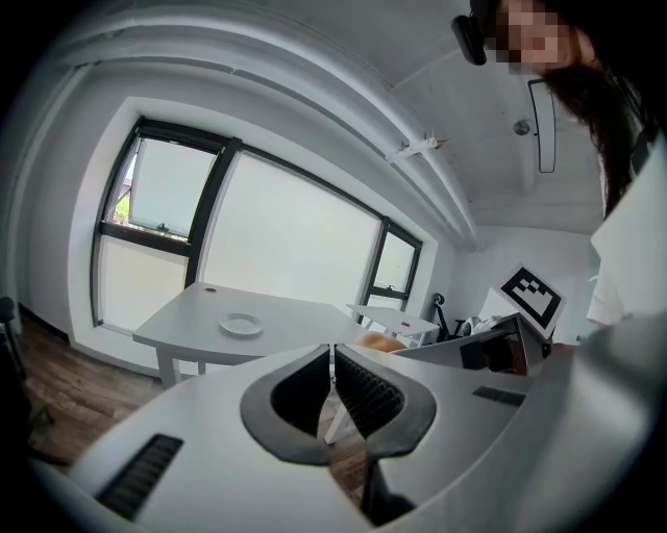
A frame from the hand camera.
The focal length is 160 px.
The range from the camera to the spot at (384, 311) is 4.6 ft.
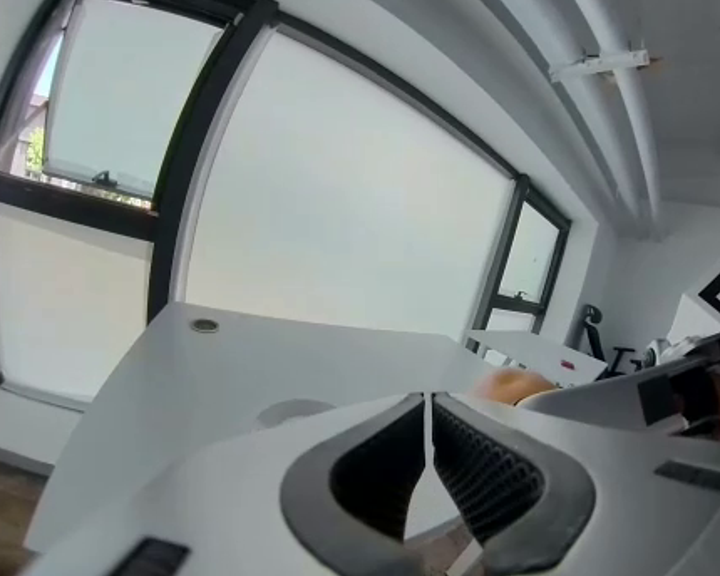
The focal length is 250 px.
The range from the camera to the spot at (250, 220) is 3.1 ft.
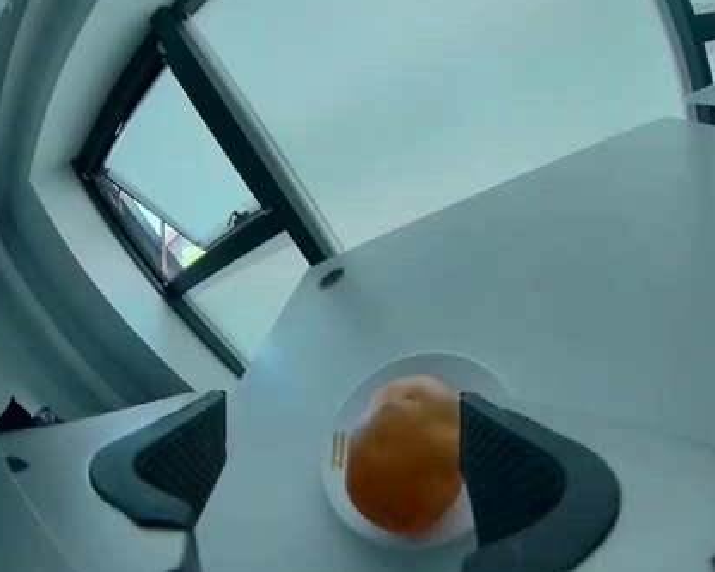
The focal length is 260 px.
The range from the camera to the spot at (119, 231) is 3.3 ft.
